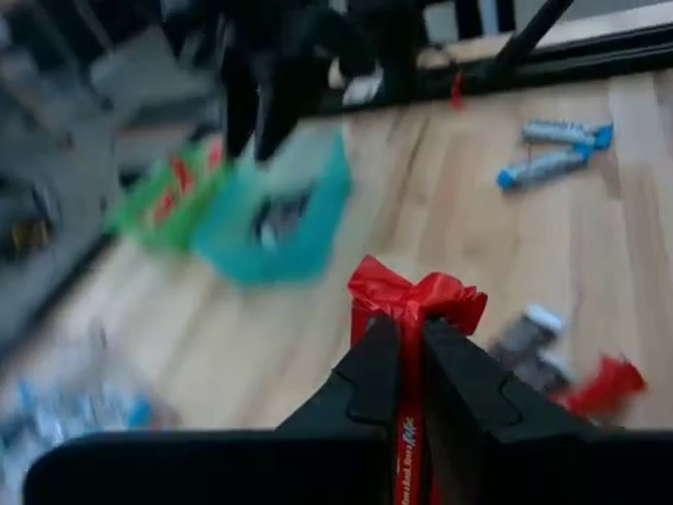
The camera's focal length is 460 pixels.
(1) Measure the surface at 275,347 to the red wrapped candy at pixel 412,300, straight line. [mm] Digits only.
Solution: 322
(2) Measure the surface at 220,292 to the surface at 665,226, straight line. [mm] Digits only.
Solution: 418
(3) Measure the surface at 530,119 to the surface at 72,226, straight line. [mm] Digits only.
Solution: 2927
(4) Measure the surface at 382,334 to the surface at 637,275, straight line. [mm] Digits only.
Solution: 322
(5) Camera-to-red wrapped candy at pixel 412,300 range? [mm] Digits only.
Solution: 104
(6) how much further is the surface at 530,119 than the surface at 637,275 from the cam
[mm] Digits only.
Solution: 184
